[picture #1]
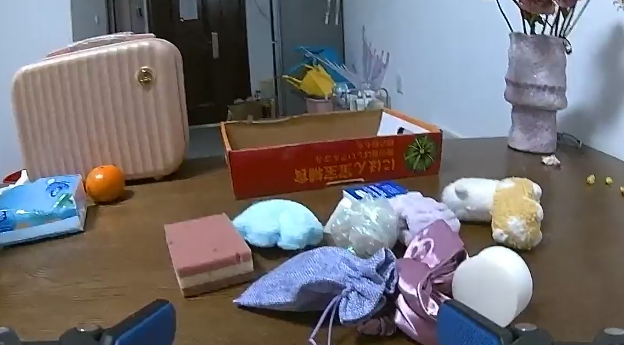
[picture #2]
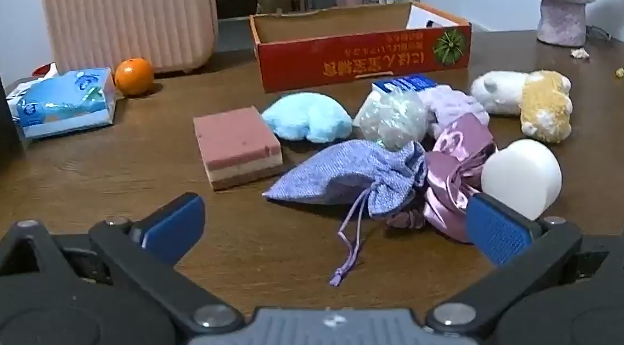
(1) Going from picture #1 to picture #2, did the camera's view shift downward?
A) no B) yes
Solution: B
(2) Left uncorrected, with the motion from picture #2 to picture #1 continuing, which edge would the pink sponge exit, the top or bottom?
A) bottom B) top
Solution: A
